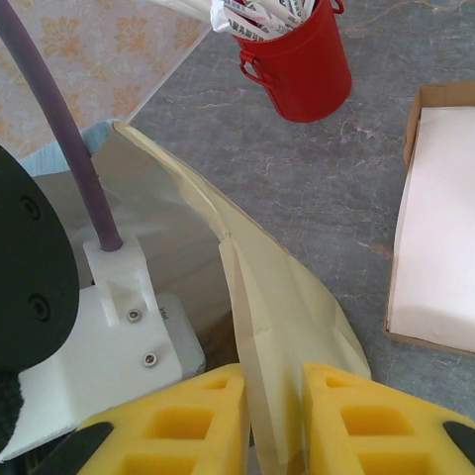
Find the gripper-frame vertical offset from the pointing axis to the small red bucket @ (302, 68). Shift 0.054m up.
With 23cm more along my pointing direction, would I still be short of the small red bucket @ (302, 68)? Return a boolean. True
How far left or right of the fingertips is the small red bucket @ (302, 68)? It comes to 0.023m right.
